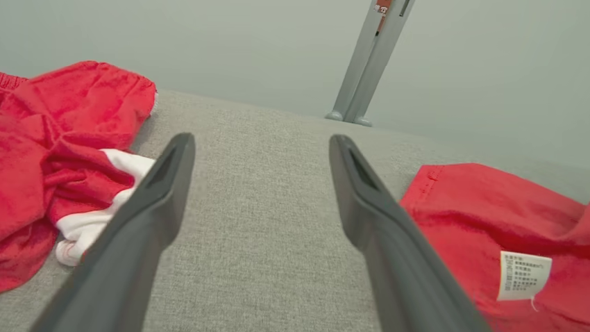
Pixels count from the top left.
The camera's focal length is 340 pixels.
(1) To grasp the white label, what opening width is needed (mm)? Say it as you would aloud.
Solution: Twenty-seven millimetres
